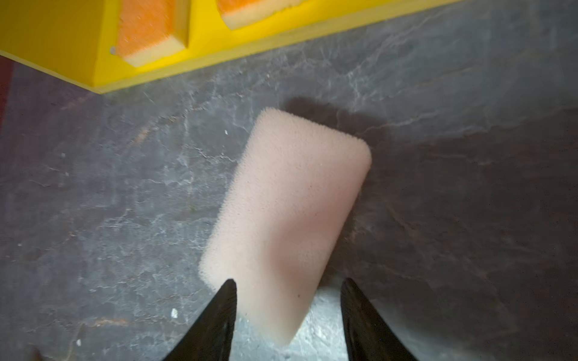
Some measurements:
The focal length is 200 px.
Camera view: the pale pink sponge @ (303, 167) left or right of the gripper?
That's right.

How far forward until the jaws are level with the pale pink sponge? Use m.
About 0.038m.

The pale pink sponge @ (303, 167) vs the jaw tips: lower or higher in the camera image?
In the camera image, the pale pink sponge @ (303, 167) appears higher than the jaw tips.

